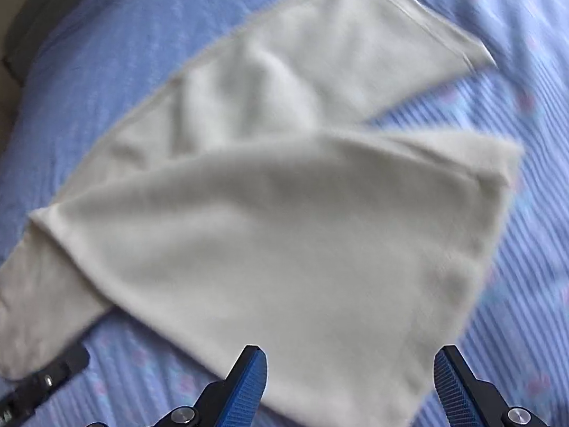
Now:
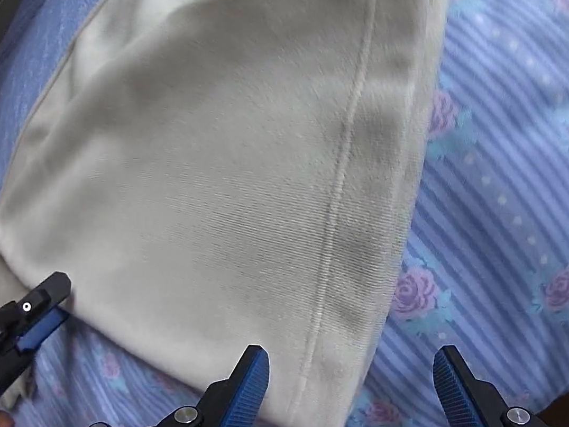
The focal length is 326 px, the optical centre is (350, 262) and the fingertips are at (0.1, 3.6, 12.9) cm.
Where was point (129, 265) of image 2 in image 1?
[240, 318]
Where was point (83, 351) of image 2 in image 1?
[151, 364]
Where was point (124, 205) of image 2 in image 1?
[244, 272]
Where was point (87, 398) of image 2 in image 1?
[141, 403]
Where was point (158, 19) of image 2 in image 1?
[298, 125]
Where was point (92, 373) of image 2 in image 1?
[157, 385]
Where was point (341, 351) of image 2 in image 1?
[403, 403]
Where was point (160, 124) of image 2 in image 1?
[293, 222]
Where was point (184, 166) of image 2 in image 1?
[310, 263]
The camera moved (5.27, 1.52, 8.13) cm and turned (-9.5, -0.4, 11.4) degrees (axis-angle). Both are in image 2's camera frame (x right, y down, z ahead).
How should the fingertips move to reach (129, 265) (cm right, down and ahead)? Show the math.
In image 1: (240, 318)
Lens distortion: too large to triangulate
Depth ≈ 15.4 cm
Right of the camera ≈ -12.5 cm
Down from the camera ≈ 0.2 cm
From the fingertips = (right, down, depth) - fingertips = (-12.5, 0.2, 15.4) - (0.1, 3.6, 12.9) = (-12.6, -3.4, 2.5) cm
Is that point where the fingertips would close? no
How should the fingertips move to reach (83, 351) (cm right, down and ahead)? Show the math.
In image 1: (151, 364)
Lens distortion: too large to triangulate
Depth ≈ 18.5 cm
Right of the camera ≈ -21.0 cm
Down from the camera ≈ 7.0 cm
From the fingertips = (right, down, depth) - fingertips = (-21.0, 7.0, 18.5) - (0.1, 3.6, 12.9) = (-21.1, 3.4, 5.6) cm
Is that point where the fingertips would close? no
